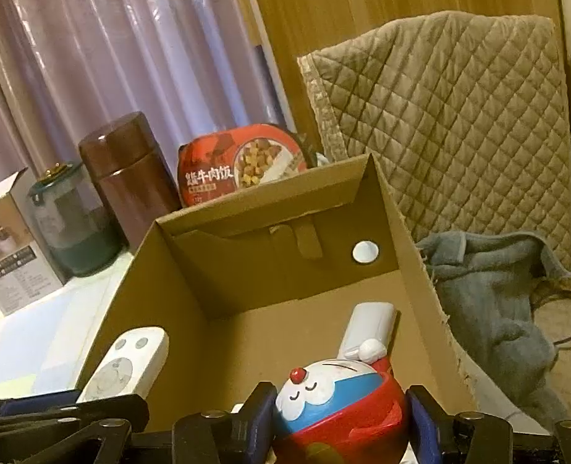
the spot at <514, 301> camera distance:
708 millimetres
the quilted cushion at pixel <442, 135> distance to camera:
662 millimetres
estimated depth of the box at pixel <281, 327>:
435 millimetres
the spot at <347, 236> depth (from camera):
429 millimetres
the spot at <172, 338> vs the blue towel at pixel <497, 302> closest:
the spot at <172, 338>
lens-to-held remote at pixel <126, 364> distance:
209 millimetres
